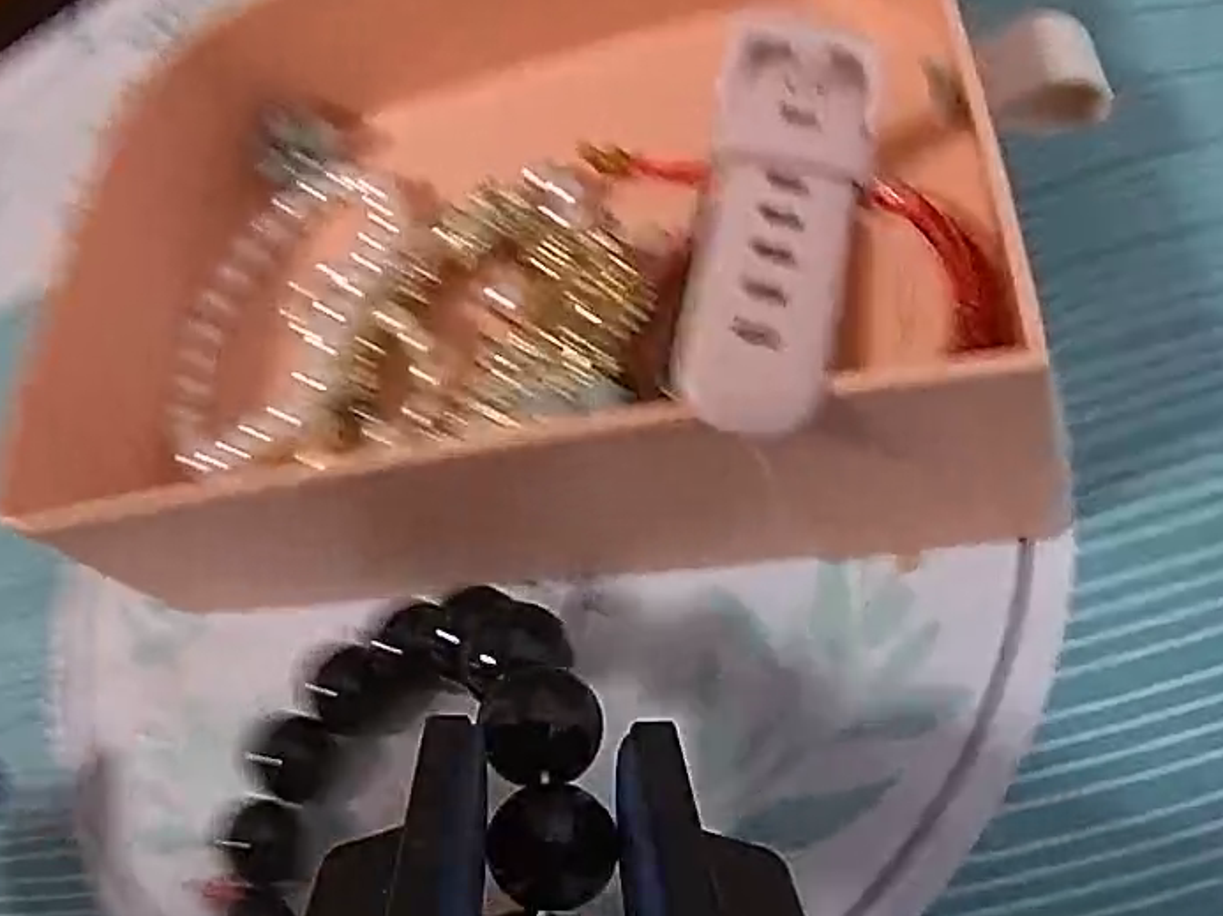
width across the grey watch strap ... 1.6 cm
